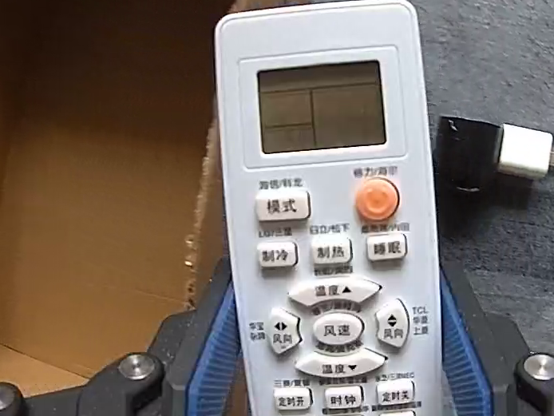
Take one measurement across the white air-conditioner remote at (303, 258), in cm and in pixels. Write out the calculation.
True size ≈ 4.4 cm
Edges: (231, 265), (437, 248)
Size in pixels = √((437 - 231)² + (265 - 248)²) = 207 px
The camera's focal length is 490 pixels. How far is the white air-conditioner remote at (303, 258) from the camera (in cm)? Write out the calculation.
Distance = focal length · true size / size in pixels = 490 · 4.4 / 207 = 10.4 cm
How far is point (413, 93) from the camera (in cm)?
10.2
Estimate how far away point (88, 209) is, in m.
0.301
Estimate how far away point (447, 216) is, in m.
0.285
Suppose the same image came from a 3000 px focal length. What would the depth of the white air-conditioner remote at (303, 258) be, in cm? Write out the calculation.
Distance = focal length · true size / size in pixels = 3000 · 4.4 / 207 = 63.8 cm
